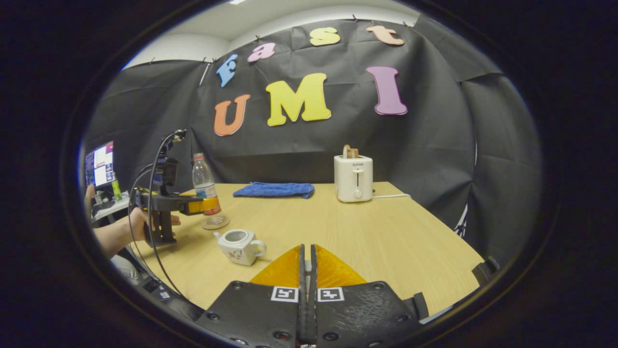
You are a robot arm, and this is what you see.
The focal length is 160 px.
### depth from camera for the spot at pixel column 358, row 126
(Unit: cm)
64

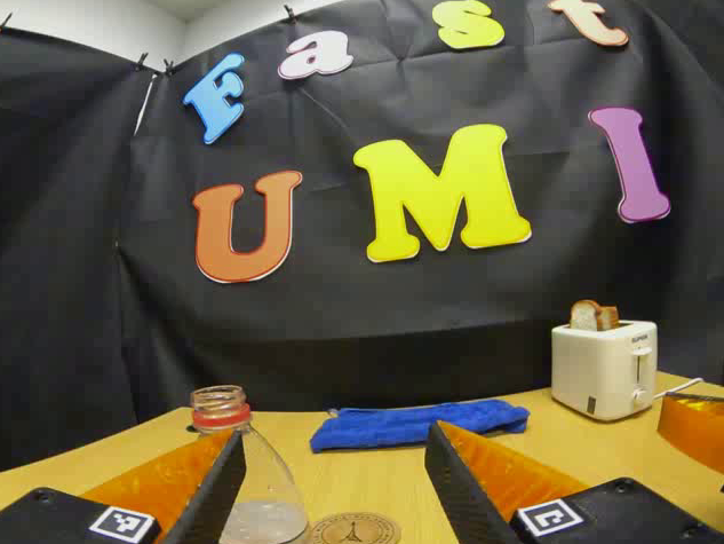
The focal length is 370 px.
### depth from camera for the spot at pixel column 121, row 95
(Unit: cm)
88

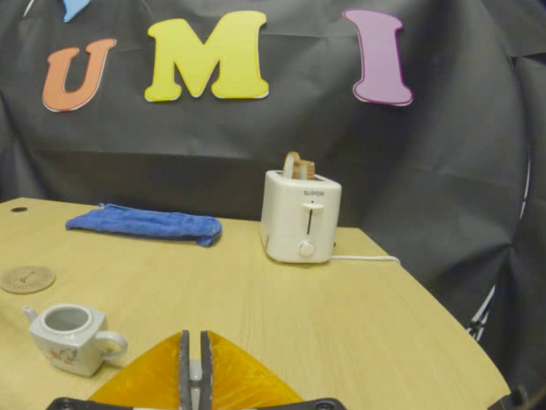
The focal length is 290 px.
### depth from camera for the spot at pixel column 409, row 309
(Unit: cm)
37

